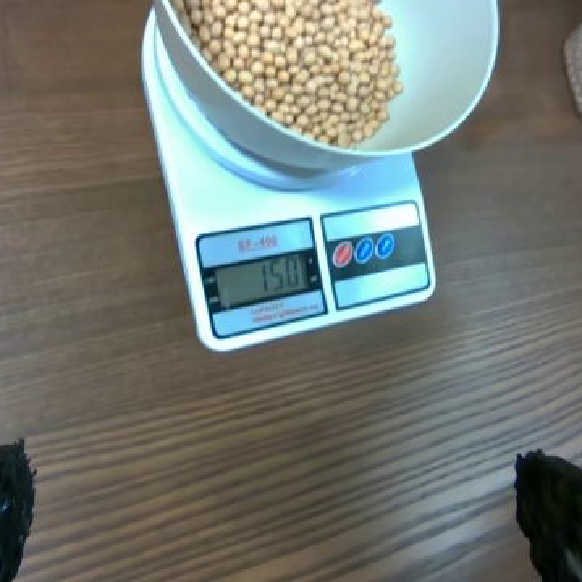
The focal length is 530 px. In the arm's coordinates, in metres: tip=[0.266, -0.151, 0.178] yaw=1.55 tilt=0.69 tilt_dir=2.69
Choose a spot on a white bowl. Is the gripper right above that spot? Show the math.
White bowl: pixel (445, 29)
Going straight down, the gripper lands at: (163, 412)
Error right in the image ≈ 0.127 m
Error up in the image ≈ 0.201 m
Image right, in the arm's axes = (cos(yaw), sin(yaw)) = (cos(1.55), sin(1.55)) = (0.021, 1.000)
Image up, in the arm's axes = (-sin(yaw), cos(yaw)) = (-1.000, 0.021)
Move = error right × image right + error up × image up = 0.127 × (0.021, 1.000) + 0.201 × (-1.000, 0.021) = (-0.198, 0.131) m
Goal = tip + move = (0.266, -0.151) + (-0.198, 0.131) = (0.068, -0.020) m
Distance to move = √((-0.198)² + 0.131²) = 0.237 m
Lined up (within 0.02 m)? 0.237 ≥ 0.02, so no
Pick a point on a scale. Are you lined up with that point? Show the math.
Scale: pixel (306, 241)
Going straight down, the gripper lands at: (163, 412)
Error right in the image ≈ 0.071 m
Error up in the image ≈ 0.094 m
Image right, in the arm's axes = (cos(yaw), sin(yaw)) = (cos(1.55), sin(1.55)) = (0.021, 1.000)
Image up, in the arm's axes = (-sin(yaw), cos(yaw)) = (-1.000, 0.021)
Move = error right × image right + error up × image up = 0.071 × (0.021, 1.000) + 0.094 × (-1.000, 0.021) = (-0.093, 0.073) m
Goal = tip + move = (0.266, -0.151) + (-0.093, 0.073) = (0.173, -0.078) m
Distance to move = √((-0.093)² + 0.073²) = 0.118 m
Lined up (within 0.02 m)? 0.118 ≥ 0.02, so no
